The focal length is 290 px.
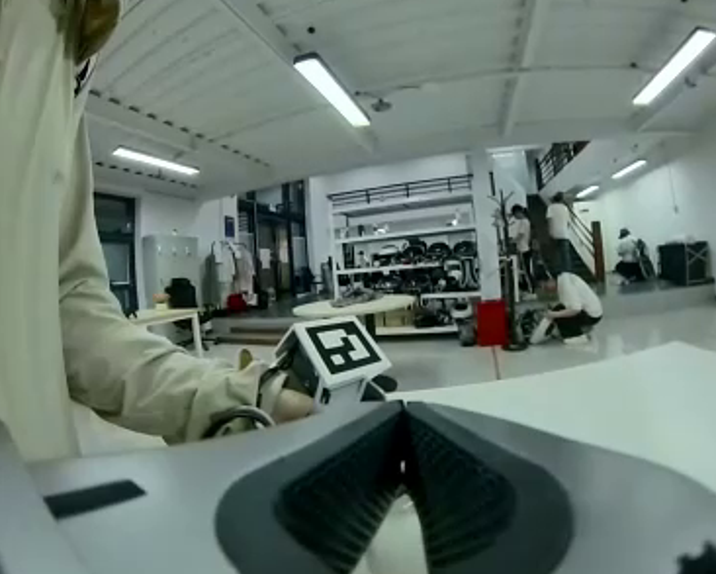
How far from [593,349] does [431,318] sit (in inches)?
75.80

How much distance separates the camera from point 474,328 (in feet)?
10.996

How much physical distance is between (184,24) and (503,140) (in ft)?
11.598

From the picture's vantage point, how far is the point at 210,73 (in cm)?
208.5

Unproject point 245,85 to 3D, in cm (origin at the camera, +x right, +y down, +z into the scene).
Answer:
(-109.4, -179.7, 231.6)

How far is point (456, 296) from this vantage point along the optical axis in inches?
137.47

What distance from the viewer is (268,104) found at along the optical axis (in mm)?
2657

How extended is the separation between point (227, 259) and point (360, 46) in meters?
3.768

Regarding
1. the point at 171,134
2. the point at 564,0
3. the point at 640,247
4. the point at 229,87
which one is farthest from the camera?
the point at 640,247

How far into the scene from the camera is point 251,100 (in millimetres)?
2566

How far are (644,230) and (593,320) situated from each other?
2810 mm

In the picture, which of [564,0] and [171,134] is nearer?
[564,0]

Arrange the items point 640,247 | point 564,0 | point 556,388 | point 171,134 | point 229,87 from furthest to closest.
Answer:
point 640,247 > point 171,134 > point 229,87 > point 564,0 > point 556,388

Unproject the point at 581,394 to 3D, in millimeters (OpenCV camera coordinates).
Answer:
(395, 209, 436)

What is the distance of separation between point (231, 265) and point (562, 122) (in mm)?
5321

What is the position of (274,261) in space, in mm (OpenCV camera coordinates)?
(-1348, -395, 4774)

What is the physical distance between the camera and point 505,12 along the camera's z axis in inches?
55.93

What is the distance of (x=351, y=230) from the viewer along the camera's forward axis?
4.219m

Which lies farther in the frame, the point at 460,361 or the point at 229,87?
the point at 460,361

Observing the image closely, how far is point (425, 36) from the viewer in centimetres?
178.2

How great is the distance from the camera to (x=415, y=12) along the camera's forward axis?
5.050 feet

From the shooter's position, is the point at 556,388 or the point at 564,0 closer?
the point at 556,388

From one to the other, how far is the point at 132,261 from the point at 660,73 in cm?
641.4
